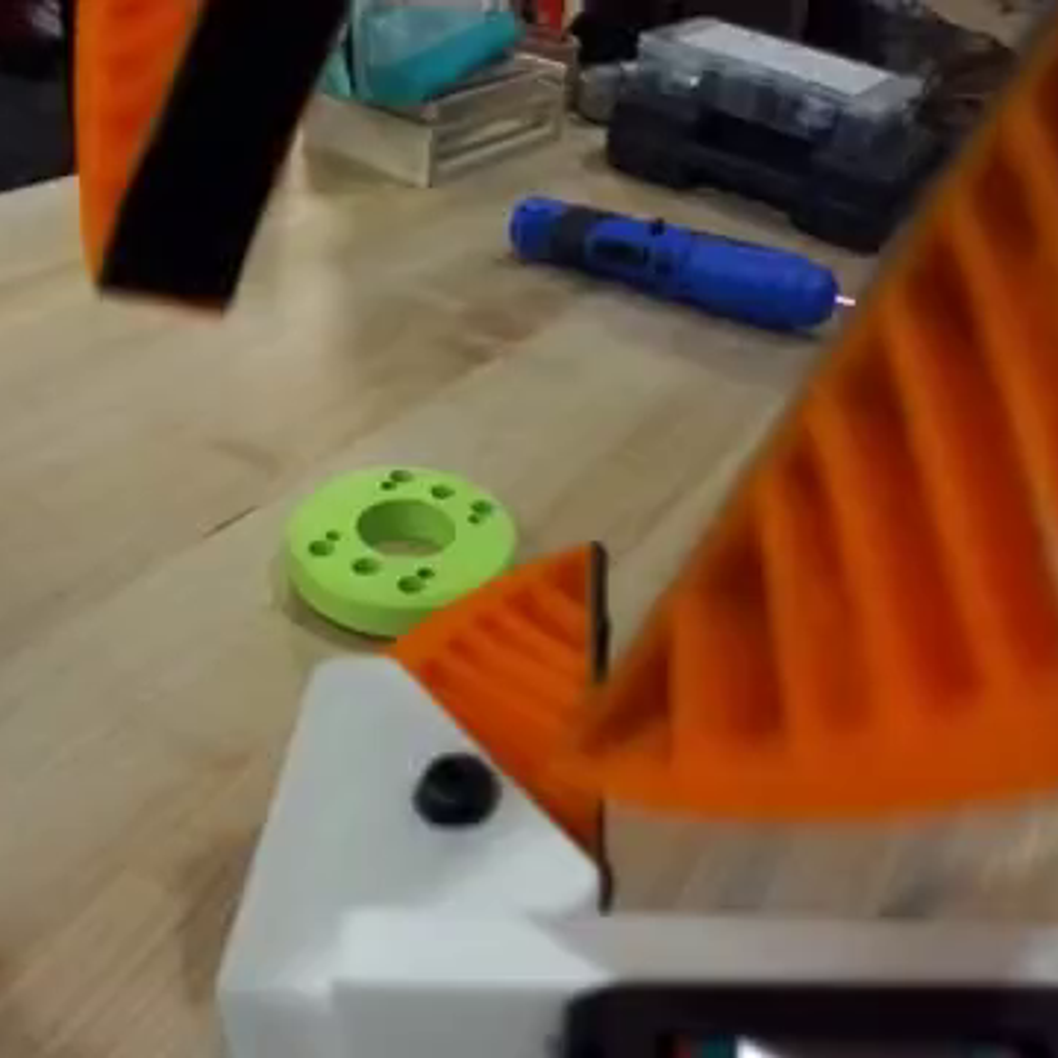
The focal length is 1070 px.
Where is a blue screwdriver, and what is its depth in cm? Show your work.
Position in the image: (756, 283)
Edges: (670, 297), (687, 229)
Apparent size = √((687 − 670)² + (297 − 229)²) = 70 px
Actual size ≈ 4.2 cm
Distance = focal length × actual size ÷ apparent size = 1070 × 4.2 ÷ 70 = 64.2 cm
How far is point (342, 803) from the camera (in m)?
0.12
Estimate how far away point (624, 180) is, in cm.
83.4
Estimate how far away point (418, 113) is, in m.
0.73
